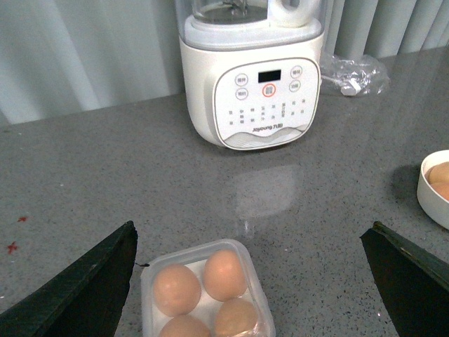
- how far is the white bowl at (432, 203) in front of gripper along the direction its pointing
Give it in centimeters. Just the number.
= 18
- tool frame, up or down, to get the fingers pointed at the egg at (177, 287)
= down
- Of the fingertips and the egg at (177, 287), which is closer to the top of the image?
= the fingertips
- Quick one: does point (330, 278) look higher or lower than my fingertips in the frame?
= lower
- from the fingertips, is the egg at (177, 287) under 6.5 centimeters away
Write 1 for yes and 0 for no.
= 0
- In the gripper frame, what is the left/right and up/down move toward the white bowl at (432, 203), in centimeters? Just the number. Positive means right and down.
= 24, 12
